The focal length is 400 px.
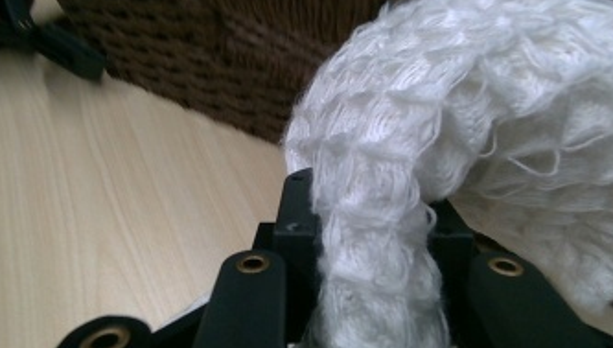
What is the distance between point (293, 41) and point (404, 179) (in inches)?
4.06

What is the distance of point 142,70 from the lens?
25.8 cm

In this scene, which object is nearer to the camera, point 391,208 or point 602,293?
point 391,208

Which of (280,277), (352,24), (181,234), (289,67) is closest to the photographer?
(280,277)

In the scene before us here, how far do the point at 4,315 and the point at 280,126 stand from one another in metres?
0.162

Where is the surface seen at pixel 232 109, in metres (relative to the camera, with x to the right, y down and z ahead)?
(-0.042, -0.037, 0.231)

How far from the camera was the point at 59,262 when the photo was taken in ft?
0.677

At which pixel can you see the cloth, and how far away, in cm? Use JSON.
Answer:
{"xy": [518, 116], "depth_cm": 7.4}

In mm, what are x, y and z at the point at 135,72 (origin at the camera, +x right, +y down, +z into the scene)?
(-113, -67, 266)

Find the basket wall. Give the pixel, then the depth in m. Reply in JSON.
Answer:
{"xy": [231, 34], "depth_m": 0.176}

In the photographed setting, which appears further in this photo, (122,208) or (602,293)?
(122,208)

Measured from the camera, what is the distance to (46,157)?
0.251m

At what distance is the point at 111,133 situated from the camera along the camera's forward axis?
0.847 feet

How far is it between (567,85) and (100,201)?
0.749ft

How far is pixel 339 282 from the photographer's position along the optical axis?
6.9cm

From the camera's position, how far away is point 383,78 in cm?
7.5

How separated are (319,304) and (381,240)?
0.70 inches

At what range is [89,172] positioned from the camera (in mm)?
241

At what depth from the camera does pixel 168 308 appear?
0.186 meters
